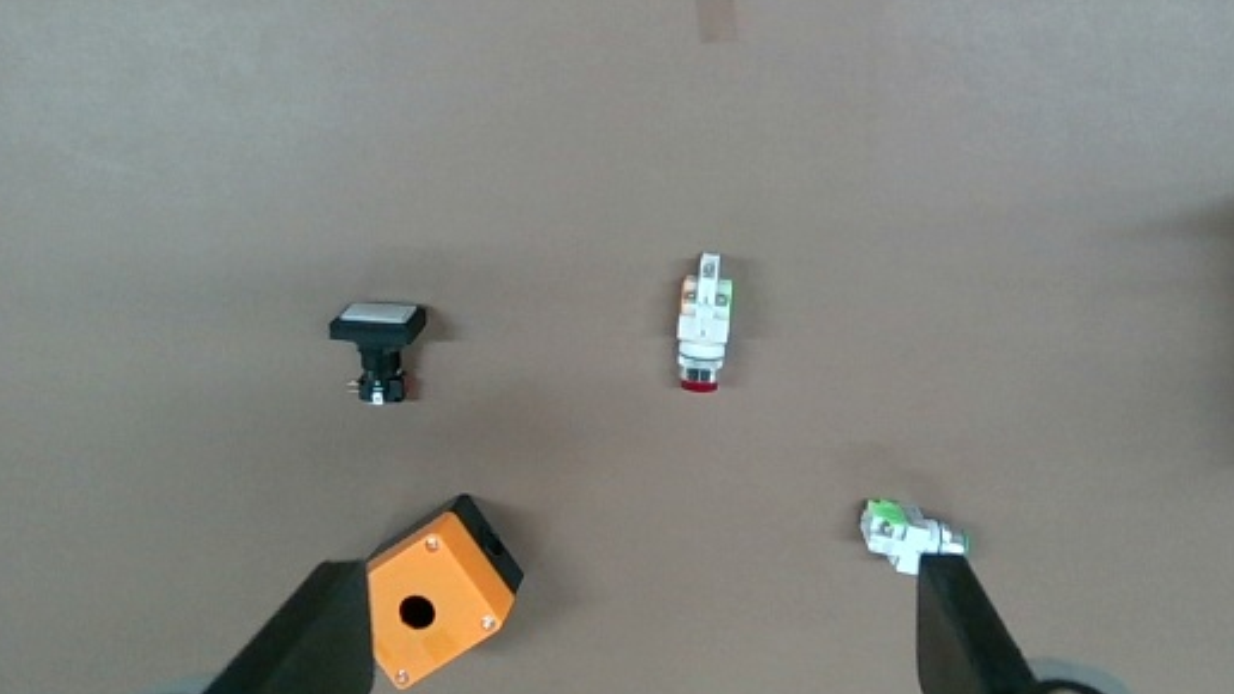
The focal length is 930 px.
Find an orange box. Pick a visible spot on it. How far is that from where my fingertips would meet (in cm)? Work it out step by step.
Where the fingertips would meet: pixel (650, 578), depth ≈ 16.4 cm
Orange box: pixel (434, 594), depth ≈ 54.4 cm
Ahead = object depth - fingertip depth = 54.4 - 16.4 = 38.0 cm
Right of the fingertips ≈ -15.1 cm
Down from the fingertips ≈ 15.4 cm
Total distance = sqrt(ahead^2 + right^2 + down^2) = sqrt(38.0^2 + (-15.1)^2 + 15.4^2) = 43.7 cm
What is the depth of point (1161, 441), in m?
0.588
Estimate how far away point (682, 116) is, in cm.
57.4
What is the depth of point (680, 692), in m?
0.613
